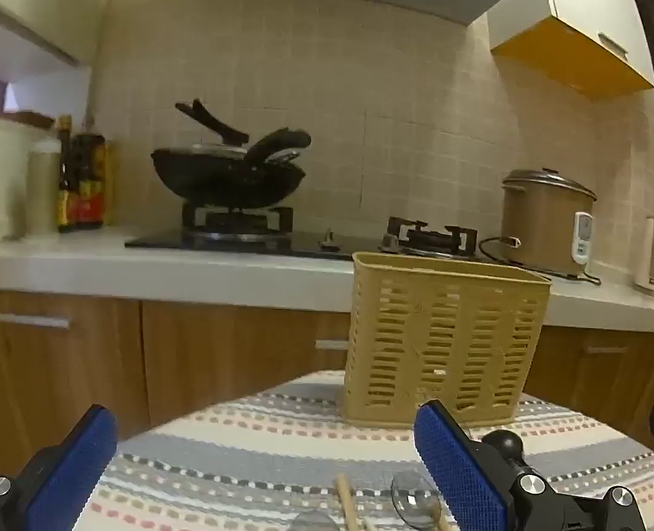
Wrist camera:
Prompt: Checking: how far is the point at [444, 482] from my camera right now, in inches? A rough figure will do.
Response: 3 in or so.

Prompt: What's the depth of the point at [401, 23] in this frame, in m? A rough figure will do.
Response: Approximately 0.98 m.

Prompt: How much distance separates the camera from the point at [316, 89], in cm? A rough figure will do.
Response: The point at [316, 89] sits about 98 cm away.

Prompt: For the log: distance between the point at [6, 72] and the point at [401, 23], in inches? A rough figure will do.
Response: Straight line: 48 in.

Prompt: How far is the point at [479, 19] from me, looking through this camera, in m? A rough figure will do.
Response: Depth: 1.01 m.

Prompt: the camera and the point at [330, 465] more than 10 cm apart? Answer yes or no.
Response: yes

